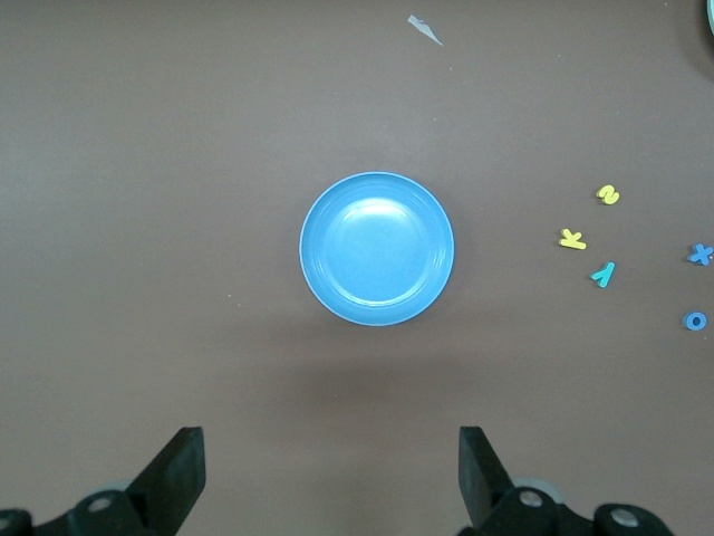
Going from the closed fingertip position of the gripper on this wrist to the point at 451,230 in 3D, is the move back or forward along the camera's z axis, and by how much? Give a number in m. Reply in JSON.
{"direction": "forward", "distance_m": 0.381}

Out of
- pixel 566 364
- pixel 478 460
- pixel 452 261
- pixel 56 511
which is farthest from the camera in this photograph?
pixel 56 511

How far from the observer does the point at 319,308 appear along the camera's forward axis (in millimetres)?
590

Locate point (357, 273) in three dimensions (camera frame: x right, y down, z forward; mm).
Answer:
(-4, 0, 574)

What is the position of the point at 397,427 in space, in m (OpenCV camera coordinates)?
(0.052, 0.216, 0.606)

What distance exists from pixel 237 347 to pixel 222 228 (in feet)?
0.544

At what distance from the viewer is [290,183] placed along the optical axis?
57.1cm

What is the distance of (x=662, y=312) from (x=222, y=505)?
675 mm

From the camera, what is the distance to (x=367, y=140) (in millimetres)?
560

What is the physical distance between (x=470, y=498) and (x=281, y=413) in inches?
20.34

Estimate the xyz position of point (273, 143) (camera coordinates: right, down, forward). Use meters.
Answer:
(-0.113, -0.169, 0.565)

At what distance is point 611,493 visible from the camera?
23.85 inches

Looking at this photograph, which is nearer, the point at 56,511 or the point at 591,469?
the point at 591,469

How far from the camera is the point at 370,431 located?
60.8cm

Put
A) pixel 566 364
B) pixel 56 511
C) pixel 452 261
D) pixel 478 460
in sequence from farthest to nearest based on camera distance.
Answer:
pixel 56 511
pixel 566 364
pixel 452 261
pixel 478 460

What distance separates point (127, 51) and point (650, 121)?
2.224 ft

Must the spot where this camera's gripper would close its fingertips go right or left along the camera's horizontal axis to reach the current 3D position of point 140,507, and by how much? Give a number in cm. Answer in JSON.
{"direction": "left", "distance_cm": 4.7}

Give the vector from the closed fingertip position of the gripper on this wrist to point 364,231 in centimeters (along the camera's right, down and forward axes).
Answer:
(1.5, -11.6, 40.4)

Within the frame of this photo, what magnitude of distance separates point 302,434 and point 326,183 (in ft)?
1.155

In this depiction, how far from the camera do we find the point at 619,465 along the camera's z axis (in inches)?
23.63

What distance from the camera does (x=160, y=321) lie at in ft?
1.971

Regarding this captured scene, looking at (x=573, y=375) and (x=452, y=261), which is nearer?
(x=452, y=261)

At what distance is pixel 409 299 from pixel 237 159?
0.294m

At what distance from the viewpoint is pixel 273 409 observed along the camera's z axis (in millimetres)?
610

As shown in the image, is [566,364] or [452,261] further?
[566,364]

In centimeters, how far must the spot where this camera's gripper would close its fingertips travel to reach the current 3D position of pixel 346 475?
50.8

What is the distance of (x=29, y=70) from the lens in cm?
56.5
